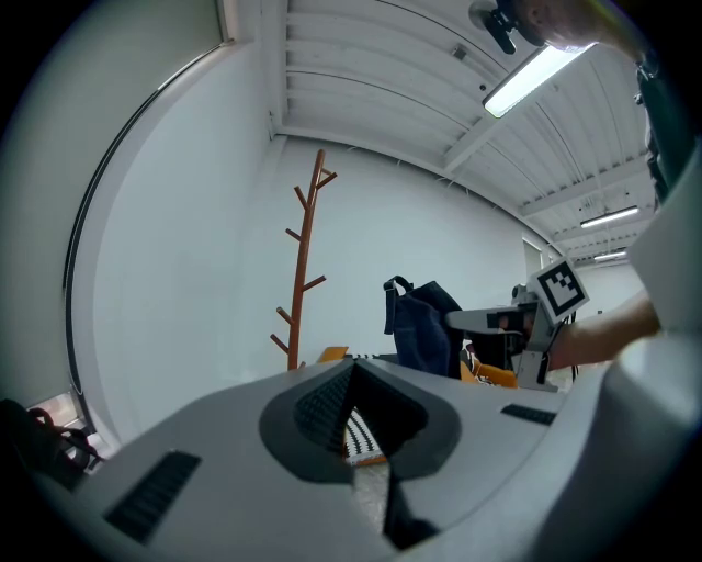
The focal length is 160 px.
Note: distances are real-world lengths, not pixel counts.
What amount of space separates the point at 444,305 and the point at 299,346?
3.959ft

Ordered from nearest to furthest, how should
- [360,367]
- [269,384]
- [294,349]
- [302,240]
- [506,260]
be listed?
[269,384]
[360,367]
[294,349]
[302,240]
[506,260]

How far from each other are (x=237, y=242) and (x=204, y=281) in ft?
1.57

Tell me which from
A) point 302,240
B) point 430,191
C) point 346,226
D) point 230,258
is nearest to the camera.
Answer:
point 302,240

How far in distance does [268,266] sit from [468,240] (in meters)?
2.11

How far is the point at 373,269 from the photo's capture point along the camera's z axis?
1384 mm

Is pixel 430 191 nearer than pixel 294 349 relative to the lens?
No

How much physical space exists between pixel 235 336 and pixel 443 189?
8.444 feet

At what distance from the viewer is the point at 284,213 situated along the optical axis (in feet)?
4.10

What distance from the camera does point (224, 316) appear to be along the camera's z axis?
1030 mm

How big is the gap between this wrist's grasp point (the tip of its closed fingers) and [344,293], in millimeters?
1206

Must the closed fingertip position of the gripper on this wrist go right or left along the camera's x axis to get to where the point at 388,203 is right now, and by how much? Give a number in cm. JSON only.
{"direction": "right", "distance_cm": 34.4}

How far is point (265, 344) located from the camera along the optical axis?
1143 mm

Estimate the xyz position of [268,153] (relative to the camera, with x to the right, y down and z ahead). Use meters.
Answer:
(-0.775, -1.189, 1.203)

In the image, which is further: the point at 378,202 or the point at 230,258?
the point at 378,202

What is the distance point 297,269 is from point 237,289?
35.27 inches

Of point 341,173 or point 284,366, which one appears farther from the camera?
point 341,173

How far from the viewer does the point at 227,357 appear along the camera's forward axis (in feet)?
3.40

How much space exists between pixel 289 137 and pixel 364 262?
1.51 m

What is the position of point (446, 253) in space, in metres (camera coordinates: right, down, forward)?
(0.995, -0.301, 1.583)

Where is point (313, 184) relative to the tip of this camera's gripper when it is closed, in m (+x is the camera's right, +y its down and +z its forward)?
(-0.151, -0.408, 0.437)

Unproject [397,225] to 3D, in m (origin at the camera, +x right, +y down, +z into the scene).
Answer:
(0.426, -0.526, 1.475)

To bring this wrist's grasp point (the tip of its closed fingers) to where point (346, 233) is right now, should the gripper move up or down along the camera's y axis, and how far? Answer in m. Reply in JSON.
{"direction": "up", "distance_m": 0.461}

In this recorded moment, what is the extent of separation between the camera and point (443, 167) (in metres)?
1.52

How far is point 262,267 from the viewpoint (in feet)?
3.88

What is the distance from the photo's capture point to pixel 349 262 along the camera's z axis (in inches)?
52.87

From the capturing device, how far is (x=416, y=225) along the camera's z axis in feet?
5.00
